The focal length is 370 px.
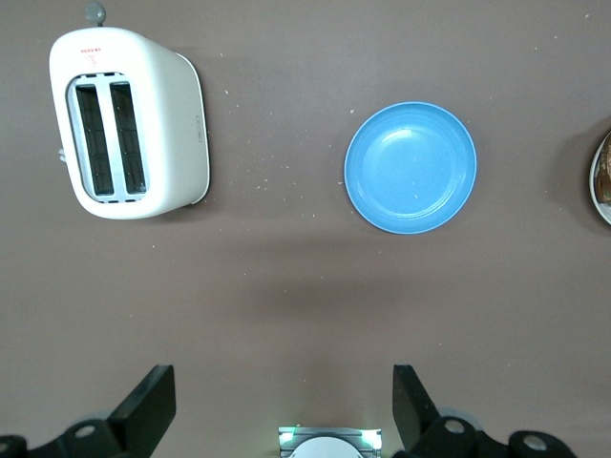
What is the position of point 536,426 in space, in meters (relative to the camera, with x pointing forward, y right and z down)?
(0.671, 0.415, 0.353)

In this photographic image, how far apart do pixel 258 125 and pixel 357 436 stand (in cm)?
59.4

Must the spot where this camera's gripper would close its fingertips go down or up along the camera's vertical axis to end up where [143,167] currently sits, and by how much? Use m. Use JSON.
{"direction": "up", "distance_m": 0.142}

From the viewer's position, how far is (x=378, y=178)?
0.581 m

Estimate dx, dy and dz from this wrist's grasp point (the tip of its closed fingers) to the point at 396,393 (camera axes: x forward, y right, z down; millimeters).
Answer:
(-21, 44, 0)

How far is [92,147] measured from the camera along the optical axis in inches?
17.93

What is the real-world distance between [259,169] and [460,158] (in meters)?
0.313

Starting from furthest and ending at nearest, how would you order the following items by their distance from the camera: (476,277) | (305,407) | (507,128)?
(305,407) → (476,277) → (507,128)

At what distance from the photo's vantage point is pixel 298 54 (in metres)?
0.553

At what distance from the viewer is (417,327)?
2.103 feet

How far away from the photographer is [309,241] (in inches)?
24.34

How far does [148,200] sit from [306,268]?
281mm

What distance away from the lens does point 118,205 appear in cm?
45.2

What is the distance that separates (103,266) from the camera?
0.652m

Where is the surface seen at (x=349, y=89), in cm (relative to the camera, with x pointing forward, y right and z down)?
(55.9, 6.2, -21.9)

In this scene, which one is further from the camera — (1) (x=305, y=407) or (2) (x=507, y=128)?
(1) (x=305, y=407)

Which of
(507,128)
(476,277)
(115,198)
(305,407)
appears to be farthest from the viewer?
(305,407)

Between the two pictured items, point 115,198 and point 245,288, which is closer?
point 115,198

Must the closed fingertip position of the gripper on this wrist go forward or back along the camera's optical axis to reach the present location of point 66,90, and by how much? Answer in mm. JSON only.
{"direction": "forward", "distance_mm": 262}

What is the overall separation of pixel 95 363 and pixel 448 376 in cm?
65.7

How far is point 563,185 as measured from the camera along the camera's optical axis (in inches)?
22.51

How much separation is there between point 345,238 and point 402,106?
0.725 feet

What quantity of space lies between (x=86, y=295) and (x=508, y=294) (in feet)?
2.431

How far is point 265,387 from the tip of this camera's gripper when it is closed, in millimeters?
575

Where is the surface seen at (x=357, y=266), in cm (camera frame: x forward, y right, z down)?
(62.3, 8.2, 5.6)

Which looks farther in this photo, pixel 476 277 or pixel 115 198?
pixel 476 277

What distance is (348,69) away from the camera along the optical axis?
553 mm
